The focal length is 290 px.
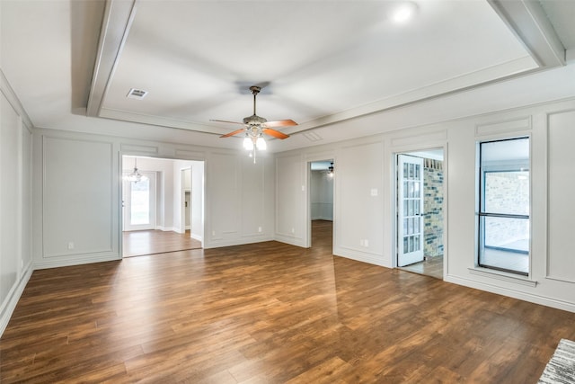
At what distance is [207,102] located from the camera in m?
4.21

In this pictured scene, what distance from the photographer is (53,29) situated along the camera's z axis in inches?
84.6

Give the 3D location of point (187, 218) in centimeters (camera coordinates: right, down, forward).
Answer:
(-350, 94, 998)

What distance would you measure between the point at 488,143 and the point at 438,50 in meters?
2.08

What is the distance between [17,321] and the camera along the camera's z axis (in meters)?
2.99

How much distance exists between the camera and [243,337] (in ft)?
8.86

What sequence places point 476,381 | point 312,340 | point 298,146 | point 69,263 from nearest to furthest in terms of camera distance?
point 476,381
point 312,340
point 69,263
point 298,146

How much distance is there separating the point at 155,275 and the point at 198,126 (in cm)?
277

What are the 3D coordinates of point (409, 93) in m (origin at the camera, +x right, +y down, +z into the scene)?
(1.61, -1.30, 3.78)

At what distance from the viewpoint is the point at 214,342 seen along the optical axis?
2613mm

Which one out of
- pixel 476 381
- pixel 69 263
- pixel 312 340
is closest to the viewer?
pixel 476 381

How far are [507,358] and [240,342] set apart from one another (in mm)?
2273

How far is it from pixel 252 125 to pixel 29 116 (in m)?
3.47

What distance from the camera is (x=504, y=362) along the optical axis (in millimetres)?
2316

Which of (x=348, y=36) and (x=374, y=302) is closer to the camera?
(x=348, y=36)

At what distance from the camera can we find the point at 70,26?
7.02 ft

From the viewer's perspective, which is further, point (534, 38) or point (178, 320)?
point (178, 320)

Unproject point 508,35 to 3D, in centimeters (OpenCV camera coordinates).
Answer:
(187, -132, 242)

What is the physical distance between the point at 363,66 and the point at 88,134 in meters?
5.12

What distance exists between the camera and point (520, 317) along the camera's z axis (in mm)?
3133

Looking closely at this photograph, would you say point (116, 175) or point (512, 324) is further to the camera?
point (116, 175)

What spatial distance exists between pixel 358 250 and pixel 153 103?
176 inches

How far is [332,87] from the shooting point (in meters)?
3.63
